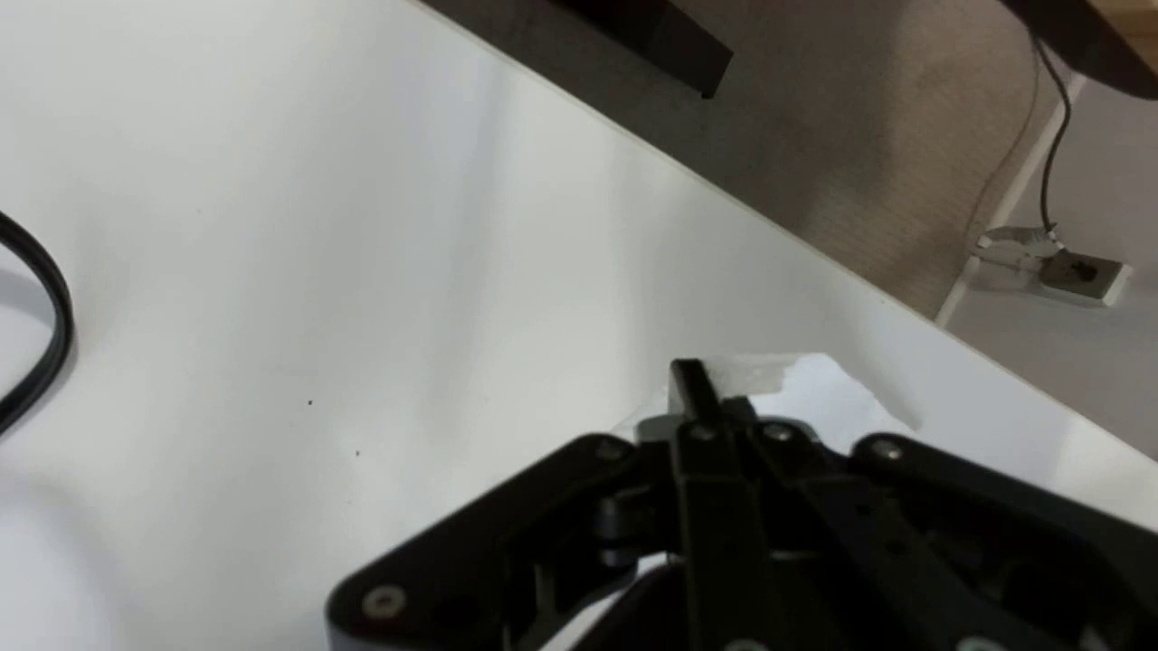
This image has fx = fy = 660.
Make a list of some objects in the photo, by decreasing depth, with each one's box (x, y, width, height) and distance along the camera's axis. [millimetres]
1. electrical outlet box: [1039, 250, 93, 57]; 1195 mm
2. black cable: [0, 212, 75, 222]; 198 mm

